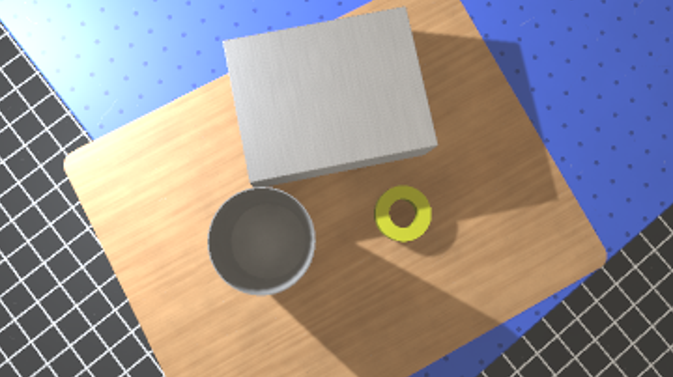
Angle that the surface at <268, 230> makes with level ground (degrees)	0
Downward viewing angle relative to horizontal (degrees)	84
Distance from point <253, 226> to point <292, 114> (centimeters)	14.0
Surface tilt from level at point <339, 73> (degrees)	0
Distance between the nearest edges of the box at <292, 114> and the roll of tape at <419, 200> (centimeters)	3.0
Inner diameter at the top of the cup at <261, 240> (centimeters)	9.7
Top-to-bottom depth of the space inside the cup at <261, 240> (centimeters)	11.9
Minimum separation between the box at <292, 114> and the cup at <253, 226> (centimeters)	1.2
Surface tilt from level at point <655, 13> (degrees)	0
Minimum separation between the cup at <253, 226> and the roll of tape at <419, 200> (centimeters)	7.7
